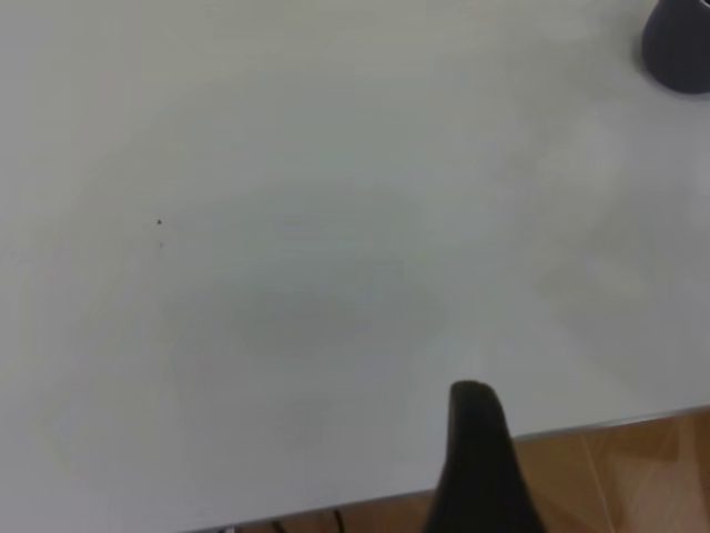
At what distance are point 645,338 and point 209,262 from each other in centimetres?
33.2

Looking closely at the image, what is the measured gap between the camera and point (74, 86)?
60.0cm

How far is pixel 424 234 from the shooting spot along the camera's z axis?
0.539m

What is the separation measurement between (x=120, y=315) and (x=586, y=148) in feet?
1.306

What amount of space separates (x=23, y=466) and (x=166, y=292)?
15.1cm

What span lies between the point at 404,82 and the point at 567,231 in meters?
0.196

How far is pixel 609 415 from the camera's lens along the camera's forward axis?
0.478 meters

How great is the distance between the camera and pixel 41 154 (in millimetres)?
568

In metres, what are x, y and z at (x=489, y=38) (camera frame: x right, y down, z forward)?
(0.116, -0.217, 0.627)

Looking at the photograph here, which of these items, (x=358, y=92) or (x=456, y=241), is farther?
(x=358, y=92)

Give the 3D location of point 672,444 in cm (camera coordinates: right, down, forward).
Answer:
(65.6, 36.0, 145.3)

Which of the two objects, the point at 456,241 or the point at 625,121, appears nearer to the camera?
the point at 456,241

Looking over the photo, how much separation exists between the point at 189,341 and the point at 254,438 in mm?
88

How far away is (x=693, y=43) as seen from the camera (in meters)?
0.564

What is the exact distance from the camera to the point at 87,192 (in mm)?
553

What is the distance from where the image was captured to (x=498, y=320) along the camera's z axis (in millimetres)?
508

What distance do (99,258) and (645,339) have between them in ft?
1.362

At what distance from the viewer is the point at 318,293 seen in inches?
20.33

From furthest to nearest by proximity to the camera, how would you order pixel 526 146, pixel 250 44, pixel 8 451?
pixel 250 44
pixel 526 146
pixel 8 451

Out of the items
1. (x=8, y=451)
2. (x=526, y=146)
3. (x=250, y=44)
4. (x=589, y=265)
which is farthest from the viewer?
(x=250, y=44)

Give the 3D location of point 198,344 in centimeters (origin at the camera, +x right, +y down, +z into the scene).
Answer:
(-12.0, 5.1, 49.8)

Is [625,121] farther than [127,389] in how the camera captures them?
Yes

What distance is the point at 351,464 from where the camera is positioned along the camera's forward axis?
46.2cm
